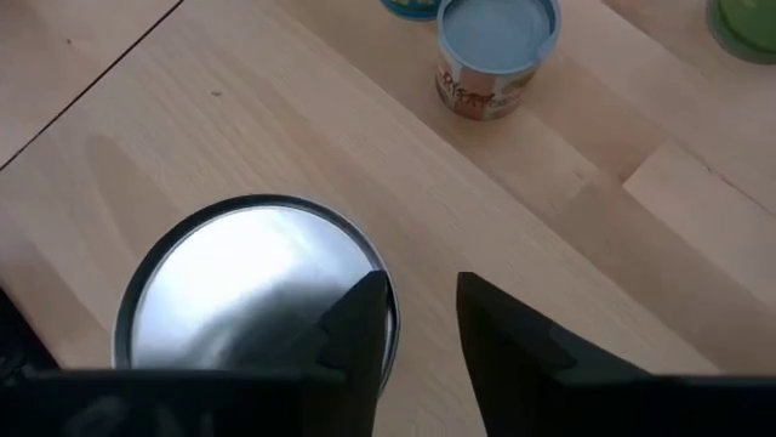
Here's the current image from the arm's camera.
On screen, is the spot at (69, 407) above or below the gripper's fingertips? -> The spot at (69, 407) appears below the gripper's fingertips in the frame.
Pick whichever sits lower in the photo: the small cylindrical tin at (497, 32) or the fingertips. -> The fingertips are lower in the photo.
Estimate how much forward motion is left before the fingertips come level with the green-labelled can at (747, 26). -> The green-labelled can at (747, 26): 16.9 cm.
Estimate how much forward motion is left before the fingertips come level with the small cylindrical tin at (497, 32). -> The small cylindrical tin at (497, 32): 13.5 cm.
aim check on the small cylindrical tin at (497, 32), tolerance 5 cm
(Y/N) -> N.
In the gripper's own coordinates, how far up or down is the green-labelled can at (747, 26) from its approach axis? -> Move the gripper 8.2 cm up.
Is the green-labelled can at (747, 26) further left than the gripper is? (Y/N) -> N.
